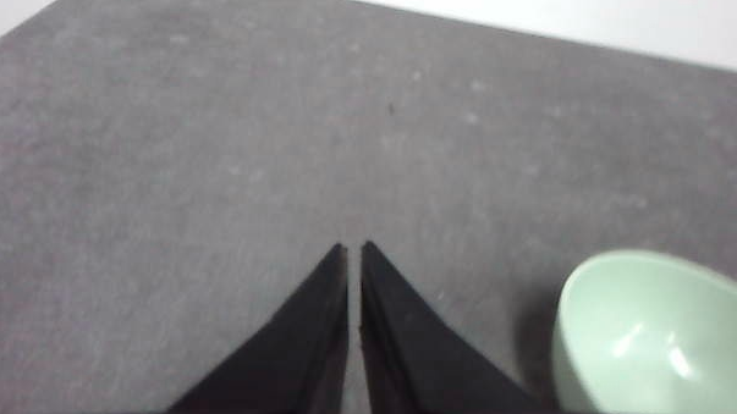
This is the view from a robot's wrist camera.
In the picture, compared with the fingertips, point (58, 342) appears lower.
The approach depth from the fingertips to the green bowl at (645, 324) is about 14.1 centimetres.
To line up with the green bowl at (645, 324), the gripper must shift right.
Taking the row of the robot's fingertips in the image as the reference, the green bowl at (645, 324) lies below it.
